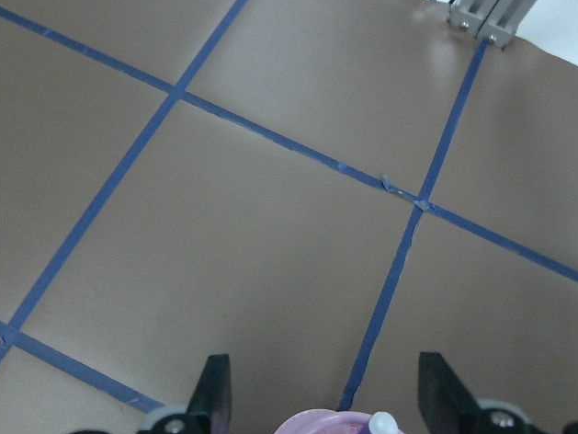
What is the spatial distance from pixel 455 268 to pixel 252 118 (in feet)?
0.735

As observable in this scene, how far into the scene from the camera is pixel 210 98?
39.9 cm

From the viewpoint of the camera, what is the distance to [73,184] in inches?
14.00

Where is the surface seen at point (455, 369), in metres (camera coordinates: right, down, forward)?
(0.130, 0.119, 0.331)

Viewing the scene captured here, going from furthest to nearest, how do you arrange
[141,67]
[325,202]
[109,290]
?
[141,67] → [325,202] → [109,290]

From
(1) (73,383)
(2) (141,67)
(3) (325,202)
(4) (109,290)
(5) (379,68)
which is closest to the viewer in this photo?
(1) (73,383)

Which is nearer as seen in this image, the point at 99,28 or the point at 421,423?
the point at 421,423

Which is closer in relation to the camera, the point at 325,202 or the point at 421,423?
the point at 421,423

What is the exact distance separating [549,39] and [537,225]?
0.225m

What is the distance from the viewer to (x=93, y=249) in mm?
337

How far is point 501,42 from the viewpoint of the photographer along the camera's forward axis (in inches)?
17.73

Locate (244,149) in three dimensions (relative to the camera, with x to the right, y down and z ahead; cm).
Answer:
(-4.0, -6.1, 38.4)

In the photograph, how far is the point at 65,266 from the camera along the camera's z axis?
33.1 centimetres

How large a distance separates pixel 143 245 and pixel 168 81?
0.530 ft

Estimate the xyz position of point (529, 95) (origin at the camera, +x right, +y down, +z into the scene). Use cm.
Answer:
(24.8, -12.6, 43.8)

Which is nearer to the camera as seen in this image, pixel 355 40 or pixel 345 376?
pixel 345 376

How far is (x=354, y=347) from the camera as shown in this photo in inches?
12.98

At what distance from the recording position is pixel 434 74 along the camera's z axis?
43.6 cm

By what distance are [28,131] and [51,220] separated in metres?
0.088

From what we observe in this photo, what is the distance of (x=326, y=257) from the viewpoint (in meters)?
0.354

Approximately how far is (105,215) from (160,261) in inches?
2.40

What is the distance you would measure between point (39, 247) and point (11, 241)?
23 millimetres

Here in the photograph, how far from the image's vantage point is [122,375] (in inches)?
12.05
